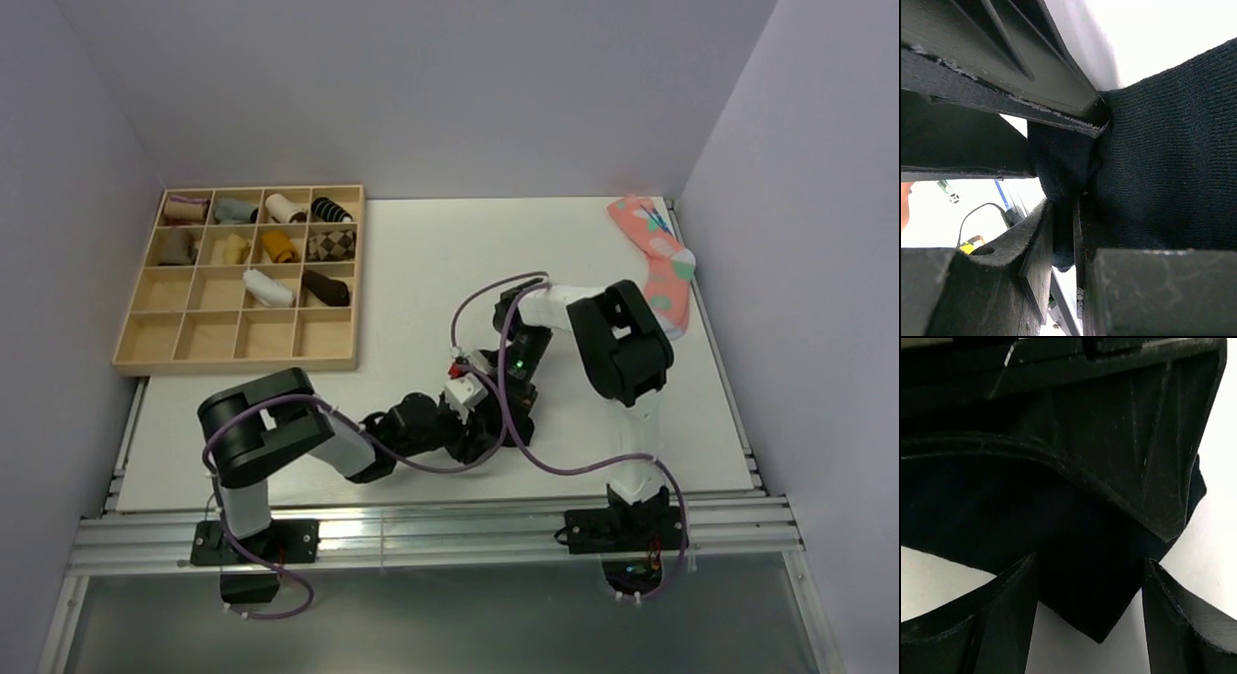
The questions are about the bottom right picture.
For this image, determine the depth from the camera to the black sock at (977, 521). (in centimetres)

About 15.7 centimetres from the camera.

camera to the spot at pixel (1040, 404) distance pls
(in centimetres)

It's about 8.8 centimetres away.

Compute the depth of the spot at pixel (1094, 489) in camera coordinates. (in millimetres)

115 millimetres.

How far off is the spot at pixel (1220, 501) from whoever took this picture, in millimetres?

The spot at pixel (1220, 501) sits about 195 millimetres away.

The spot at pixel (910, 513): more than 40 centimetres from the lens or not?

No.

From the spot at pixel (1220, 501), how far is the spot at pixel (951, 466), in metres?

roughly 0.140 metres

